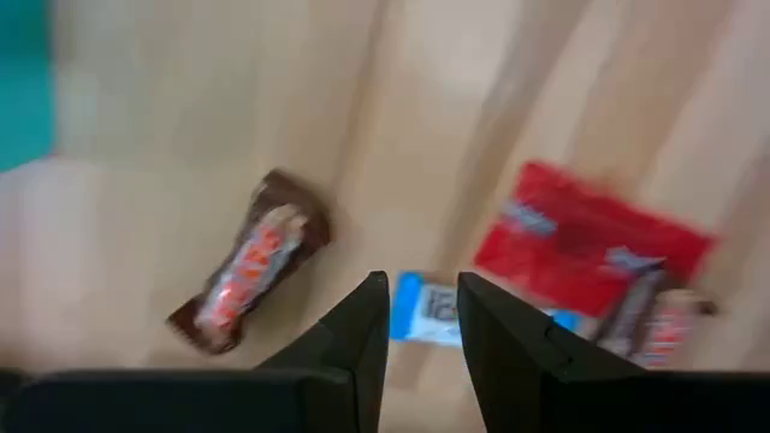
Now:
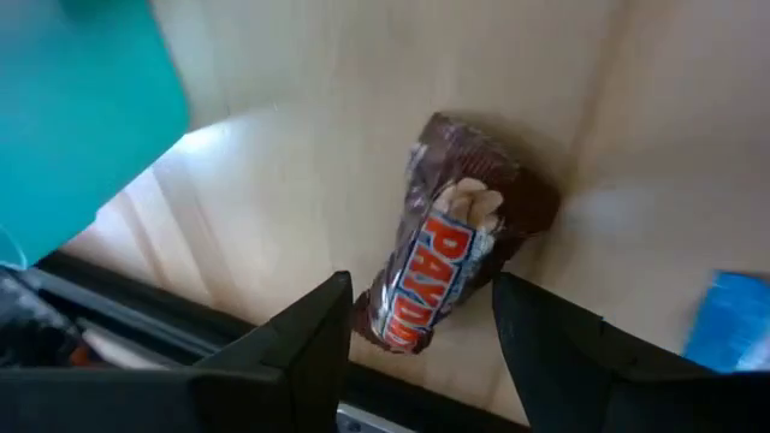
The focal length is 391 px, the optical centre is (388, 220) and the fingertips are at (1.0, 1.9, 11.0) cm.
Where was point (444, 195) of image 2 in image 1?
[272, 212]
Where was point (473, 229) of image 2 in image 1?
[286, 235]
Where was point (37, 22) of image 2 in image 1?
out of view
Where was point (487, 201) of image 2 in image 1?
[297, 219]
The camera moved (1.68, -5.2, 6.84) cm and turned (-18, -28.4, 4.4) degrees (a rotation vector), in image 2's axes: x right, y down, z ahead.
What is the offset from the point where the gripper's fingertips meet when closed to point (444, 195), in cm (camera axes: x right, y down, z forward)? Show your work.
In image 1: (272, 212)
Lens distortion: small
With the camera's turn undone = (272, 212) rotated by (18, 28.4, -4.4) degrees = (465, 85)
Shift in y = 85 - 195 = -110 px
Pixels from centre = 85 - 220 = -135 px
Depth = (focal length · move down - pixels from centre · move ahead) / shift = (391 · (-5.2) - (-135) · 6.84) / (-110) = (-2033.2 - (-923.4)) / (-110) = -1109.8 / (-110) = 10.1 cm
Right of the camera = (x - centre x) · depth / focal length = (444 - 388) · 10.1 / 391 = 1.4 cm
Down from the camera = (y - centre y) · depth / focal length = (195 - 220) · 10.1 / 391 = -0.6 cm
From the fingertips = (right, down, depth) - fingertips = (1.4, -0.6, 10.1) - (1.0, 1.9, 11.0) = (0.4, -2.5, -0.9) cm
Is that point where the fingertips would close? no
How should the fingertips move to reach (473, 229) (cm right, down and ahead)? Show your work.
In image 1: (286, 235)
Lens distortion: small
With the camera's turn undone = (286, 235) rotated by (18, 28.4, -4.4) degrees = (482, 107)
Shift in y = 107 - 229 = -122 px
Pixels from centre = 107 - 220 = -113 px
Depth = (focal length · move down - pixels from centre · move ahead) / shift = (391 · (-5.2) - (-113) · 6.84) / (-122) = (-2033.2 - (-772.92)) / (-122) = -1260.28 / (-122) = 10.3 cm
Right of the camera = (x - centre x) · depth / focal length = (473 - 388) · 10.3 / 391 = 2.2 cm
Down from the camera = (y - centre y) · depth / focal length = (229 - 220) · 10.3 / 391 = 0.2 cm
From the fingertips = (right, down, depth) - fingertips = (2.2, 0.2, 10.3) - (1.0, 1.9, 11.0) = (1.2, -1.7, -0.7) cm
Is that point where the fingertips would close? maybe
